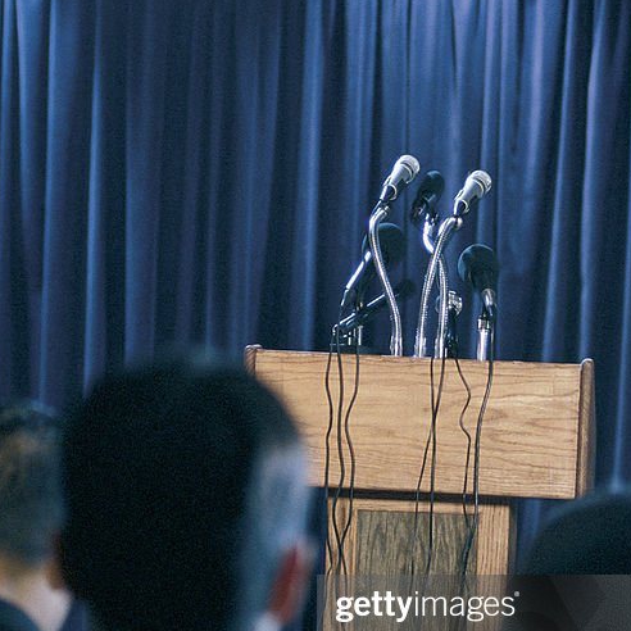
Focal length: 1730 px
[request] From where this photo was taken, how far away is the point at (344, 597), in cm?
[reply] About 212.6 centimetres
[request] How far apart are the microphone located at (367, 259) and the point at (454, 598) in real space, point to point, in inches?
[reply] About 55.0 inches
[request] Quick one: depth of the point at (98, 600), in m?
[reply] About 2.011 metres
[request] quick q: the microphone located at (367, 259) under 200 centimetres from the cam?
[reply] Nope
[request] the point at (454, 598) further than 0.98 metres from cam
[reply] Yep
